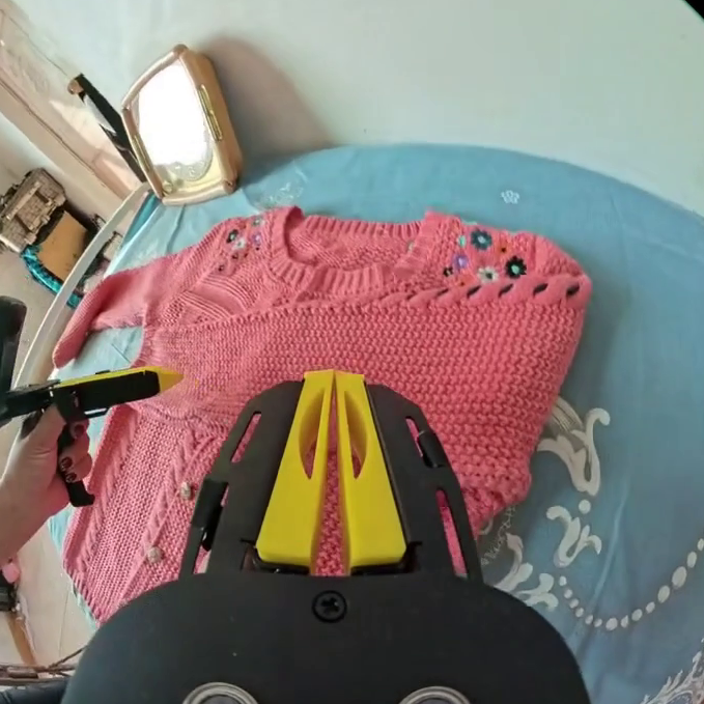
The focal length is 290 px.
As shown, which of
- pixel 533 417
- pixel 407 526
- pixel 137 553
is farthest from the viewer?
pixel 137 553

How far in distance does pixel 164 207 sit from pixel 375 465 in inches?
34.16

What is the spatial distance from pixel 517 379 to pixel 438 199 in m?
0.242

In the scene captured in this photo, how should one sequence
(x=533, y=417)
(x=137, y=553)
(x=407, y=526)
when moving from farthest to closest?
(x=137, y=553) > (x=533, y=417) > (x=407, y=526)

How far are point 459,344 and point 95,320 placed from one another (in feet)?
2.274

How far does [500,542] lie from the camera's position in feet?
0.527

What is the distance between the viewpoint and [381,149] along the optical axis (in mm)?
403

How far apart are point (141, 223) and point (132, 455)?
27.49 inches

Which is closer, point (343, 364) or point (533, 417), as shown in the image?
point (533, 417)

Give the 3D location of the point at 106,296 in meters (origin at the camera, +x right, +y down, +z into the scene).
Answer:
(-0.526, -0.136, 0.484)

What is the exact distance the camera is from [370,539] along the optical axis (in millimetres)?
58

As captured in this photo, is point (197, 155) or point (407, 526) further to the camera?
point (197, 155)

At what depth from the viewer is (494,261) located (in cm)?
24.3

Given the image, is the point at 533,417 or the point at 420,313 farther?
the point at 420,313

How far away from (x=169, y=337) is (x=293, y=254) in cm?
19.4

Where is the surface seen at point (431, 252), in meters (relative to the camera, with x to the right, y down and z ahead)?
(0.078, -0.098, 0.272)

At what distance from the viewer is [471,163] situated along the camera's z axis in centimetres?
32.5

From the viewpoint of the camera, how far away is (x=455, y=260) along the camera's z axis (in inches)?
10.11

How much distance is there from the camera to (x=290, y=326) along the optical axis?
0.265 meters

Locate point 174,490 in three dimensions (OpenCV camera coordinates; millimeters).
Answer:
(-181, 139, 238)

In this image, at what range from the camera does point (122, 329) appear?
44.3 centimetres

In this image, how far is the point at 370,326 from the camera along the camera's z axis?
23.9 cm

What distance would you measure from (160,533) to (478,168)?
0.564m
